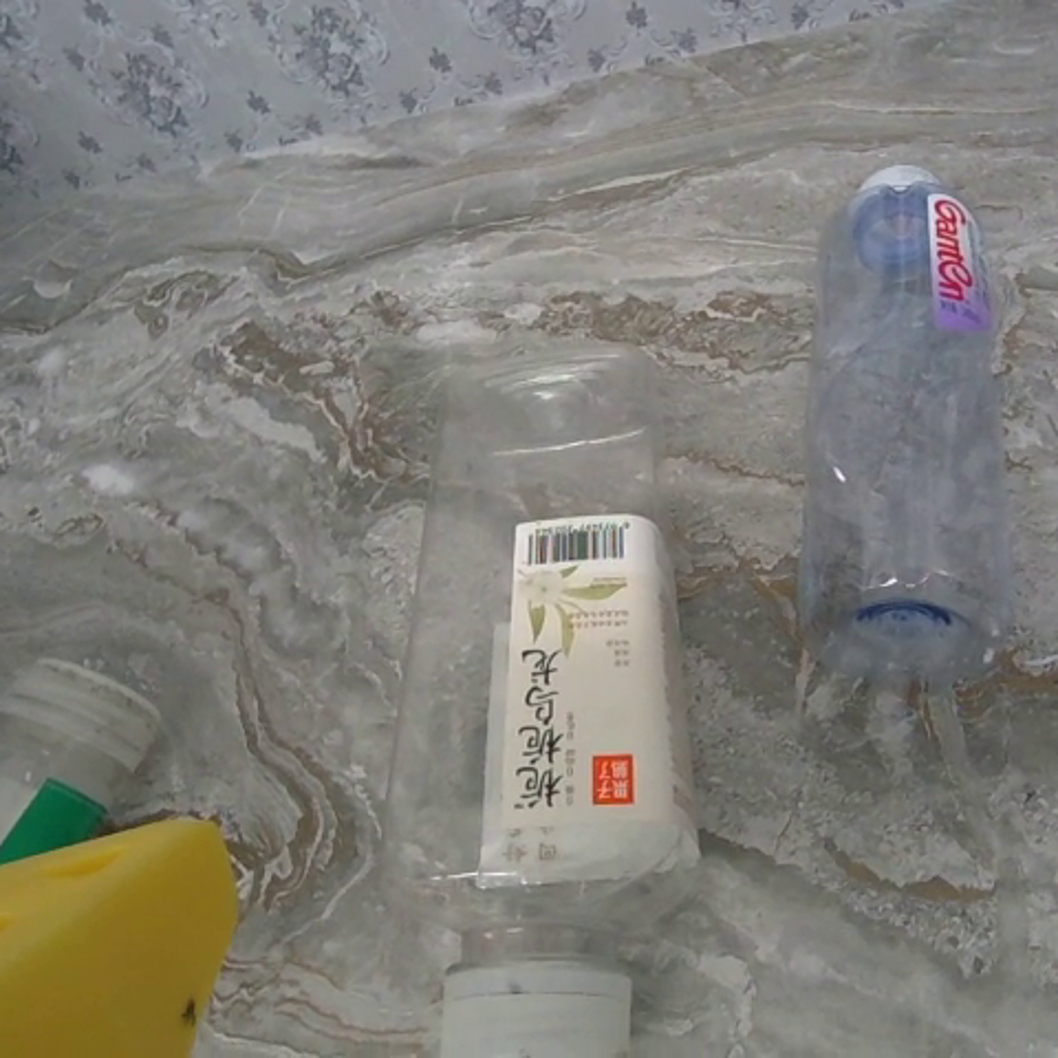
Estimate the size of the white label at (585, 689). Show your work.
True size ≈ 8.9 cm
Opposite edges: (585, 516), (585, 880)
Size in the image = 880 − 516 = 364 px
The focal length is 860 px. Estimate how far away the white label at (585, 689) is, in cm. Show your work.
Distance from the camera = focal length × true size / size in the image = 860 × 8.9 / 364 = 21.0 cm
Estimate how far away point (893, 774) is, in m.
0.22
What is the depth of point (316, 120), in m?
0.52
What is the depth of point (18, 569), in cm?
33.8
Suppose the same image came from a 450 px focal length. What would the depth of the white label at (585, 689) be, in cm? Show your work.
Distance from the camera = focal length × true size / size in the image = 450 × 8.9 / 364 = 11.0 cm
